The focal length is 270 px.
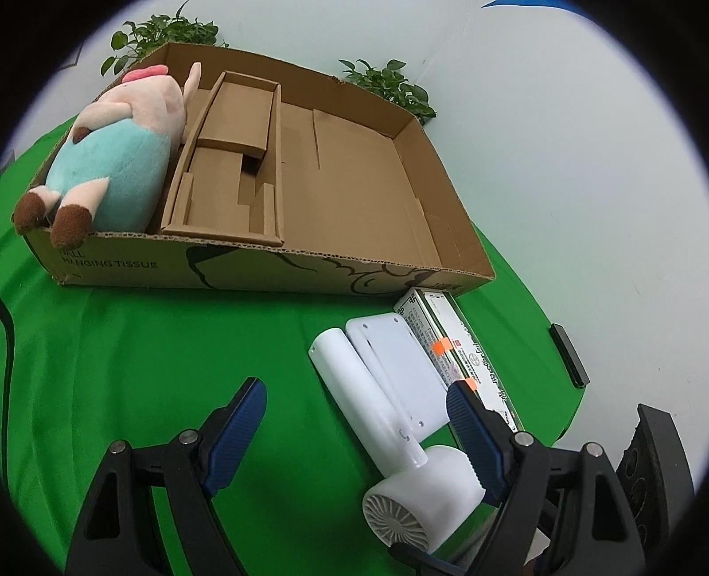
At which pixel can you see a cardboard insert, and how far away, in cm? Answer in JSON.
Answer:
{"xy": [221, 195], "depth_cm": 18.1}

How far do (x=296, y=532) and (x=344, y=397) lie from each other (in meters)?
0.093

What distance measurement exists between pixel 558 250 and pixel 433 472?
2.166 ft

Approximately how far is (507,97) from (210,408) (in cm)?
102.1

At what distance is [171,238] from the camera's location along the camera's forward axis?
0.117m

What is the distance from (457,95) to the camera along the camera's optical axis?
749mm

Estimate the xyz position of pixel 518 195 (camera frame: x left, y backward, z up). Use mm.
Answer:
(-446, -624, 307)

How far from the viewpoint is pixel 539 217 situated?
57.9 centimetres

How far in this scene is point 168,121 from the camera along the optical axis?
12.4 centimetres

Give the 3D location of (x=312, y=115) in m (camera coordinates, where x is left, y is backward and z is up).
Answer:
(0.071, -0.349, 0.297)

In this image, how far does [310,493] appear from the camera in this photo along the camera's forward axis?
0.136 meters

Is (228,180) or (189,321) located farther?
(228,180)

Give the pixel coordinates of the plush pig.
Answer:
(111,150)

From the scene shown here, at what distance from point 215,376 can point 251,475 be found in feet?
0.214

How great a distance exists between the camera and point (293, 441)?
0.153m

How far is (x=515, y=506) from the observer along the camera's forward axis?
1.74 inches

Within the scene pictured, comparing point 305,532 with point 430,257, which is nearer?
point 305,532

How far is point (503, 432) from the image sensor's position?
0.075 metres

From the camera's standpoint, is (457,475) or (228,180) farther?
(228,180)

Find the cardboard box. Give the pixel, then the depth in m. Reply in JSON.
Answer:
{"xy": [275, 275], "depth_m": 0.186}
